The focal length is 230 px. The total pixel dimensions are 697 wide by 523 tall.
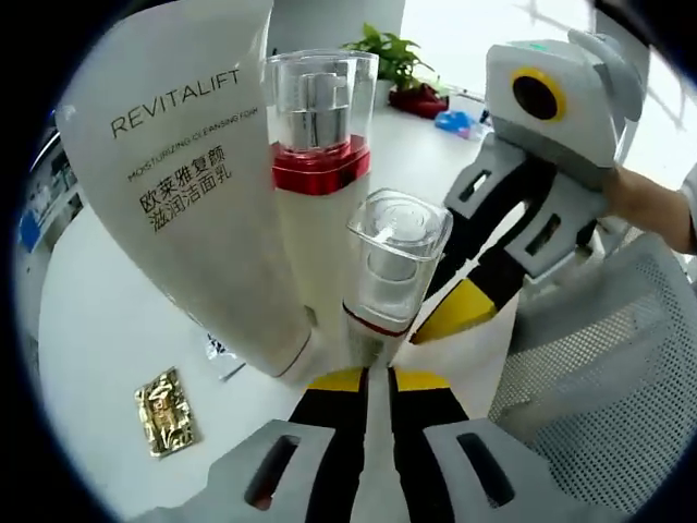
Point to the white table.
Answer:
[98, 327]

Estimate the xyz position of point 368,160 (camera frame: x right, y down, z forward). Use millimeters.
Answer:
(-1, -44, 87)

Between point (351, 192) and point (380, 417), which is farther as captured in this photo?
point (380, 417)

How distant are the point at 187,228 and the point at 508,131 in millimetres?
147

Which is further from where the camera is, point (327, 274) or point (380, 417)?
point (380, 417)

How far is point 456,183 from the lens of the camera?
0.408 feet

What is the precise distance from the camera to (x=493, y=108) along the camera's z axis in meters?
0.089

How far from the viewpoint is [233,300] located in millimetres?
62

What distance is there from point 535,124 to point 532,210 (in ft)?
0.151

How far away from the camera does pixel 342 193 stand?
3.00 inches

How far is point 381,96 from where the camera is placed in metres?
0.702

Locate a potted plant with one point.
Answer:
(390, 55)

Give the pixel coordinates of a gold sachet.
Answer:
(167, 411)

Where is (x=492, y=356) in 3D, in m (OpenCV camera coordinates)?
(0.099, 0.072, 0.160)

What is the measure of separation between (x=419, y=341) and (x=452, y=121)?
69.9 centimetres

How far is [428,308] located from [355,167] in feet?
0.461

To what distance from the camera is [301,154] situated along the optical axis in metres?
0.066

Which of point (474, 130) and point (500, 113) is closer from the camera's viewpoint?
point (500, 113)

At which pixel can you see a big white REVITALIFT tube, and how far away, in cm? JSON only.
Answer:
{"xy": [185, 185], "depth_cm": 3.5}

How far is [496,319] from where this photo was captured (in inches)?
7.25

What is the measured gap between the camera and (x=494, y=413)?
0.443ft

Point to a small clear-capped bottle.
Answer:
(394, 262)
